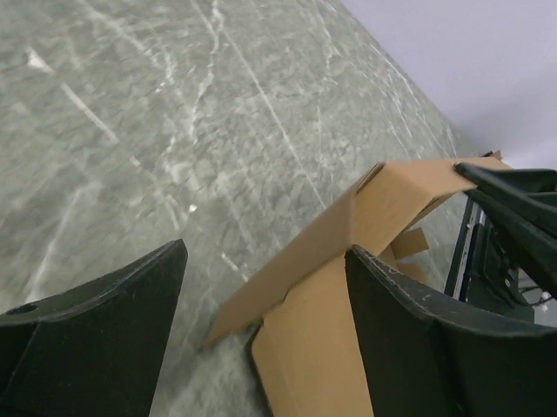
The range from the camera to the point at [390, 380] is 3.6 inches.
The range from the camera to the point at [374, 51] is 25.2 inches.
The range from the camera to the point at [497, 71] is 25.2 inches.
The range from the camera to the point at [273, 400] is 8.6 inches.
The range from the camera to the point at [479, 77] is 26.0 inches.
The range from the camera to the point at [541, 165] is 27.2 inches.
